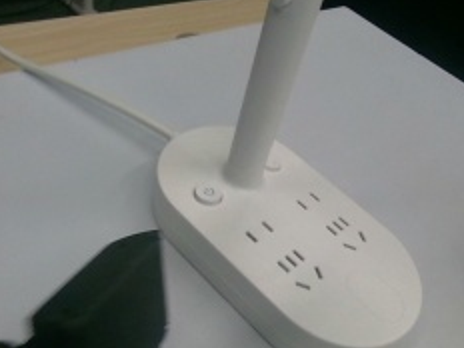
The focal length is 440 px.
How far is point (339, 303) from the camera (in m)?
0.22
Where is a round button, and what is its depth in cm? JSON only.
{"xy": [207, 195], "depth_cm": 24.1}
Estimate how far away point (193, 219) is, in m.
0.23
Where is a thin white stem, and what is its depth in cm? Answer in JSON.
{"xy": [271, 79], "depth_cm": 20.5}
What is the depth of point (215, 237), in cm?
22.8
